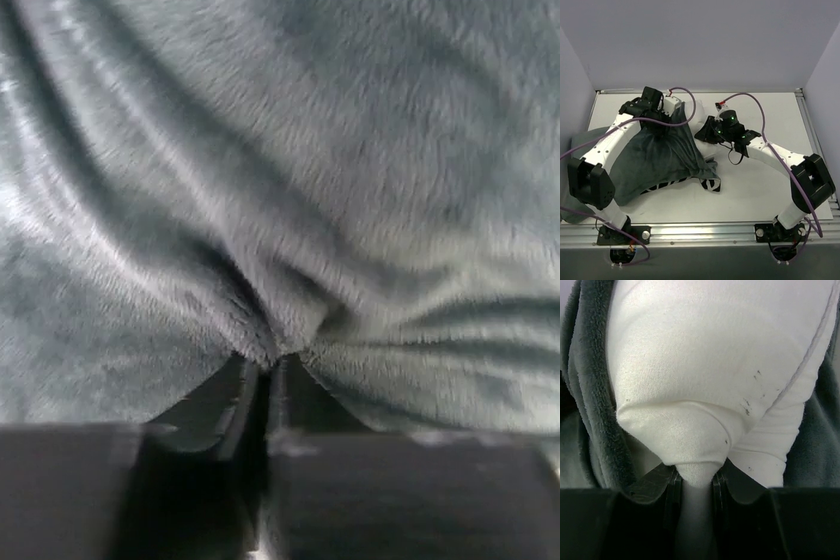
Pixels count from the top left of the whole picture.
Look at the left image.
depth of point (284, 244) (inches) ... 5
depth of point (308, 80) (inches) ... 4
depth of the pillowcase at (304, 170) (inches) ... 5
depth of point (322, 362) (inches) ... 5
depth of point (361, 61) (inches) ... 4
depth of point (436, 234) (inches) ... 5
